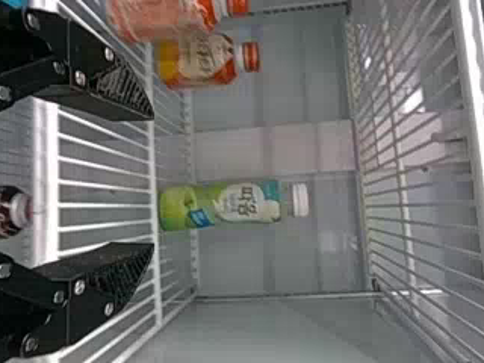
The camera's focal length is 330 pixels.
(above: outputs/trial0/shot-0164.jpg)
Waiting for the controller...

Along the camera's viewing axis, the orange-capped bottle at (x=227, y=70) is 42 centimeters out.
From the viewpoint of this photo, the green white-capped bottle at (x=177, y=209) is 39 centimeters away.
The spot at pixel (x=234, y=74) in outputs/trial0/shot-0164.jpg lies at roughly 43 centimeters from the camera.
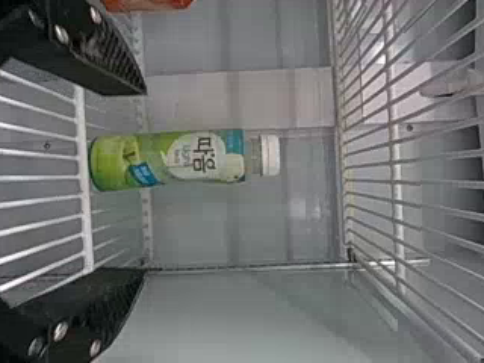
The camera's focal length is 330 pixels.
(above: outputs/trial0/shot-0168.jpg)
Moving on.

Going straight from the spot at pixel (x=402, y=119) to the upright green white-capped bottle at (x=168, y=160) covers 20 centimeters.
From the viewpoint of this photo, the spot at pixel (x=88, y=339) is 12 centimeters away.
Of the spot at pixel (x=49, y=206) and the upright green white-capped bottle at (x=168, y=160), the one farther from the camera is the spot at pixel (x=49, y=206).
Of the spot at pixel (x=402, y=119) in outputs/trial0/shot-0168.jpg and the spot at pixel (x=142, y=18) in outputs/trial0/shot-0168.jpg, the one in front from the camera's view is the spot at pixel (x=402, y=119) in outputs/trial0/shot-0168.jpg.
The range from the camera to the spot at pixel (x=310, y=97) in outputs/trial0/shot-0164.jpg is 55 centimeters.
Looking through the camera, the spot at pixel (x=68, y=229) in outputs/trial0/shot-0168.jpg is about 47 centimeters away.
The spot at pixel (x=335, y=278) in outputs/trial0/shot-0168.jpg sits 38 centimeters from the camera.
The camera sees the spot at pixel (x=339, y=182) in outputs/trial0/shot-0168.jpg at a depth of 46 centimeters.
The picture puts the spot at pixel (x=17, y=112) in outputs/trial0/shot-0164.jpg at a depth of 59 centimeters.
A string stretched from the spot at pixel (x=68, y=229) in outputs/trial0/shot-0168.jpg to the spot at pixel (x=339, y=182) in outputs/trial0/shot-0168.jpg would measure 39 centimeters.
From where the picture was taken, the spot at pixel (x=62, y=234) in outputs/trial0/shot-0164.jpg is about 58 centimeters away.
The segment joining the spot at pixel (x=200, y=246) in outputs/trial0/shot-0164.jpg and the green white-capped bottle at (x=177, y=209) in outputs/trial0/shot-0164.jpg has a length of 19 centimeters.
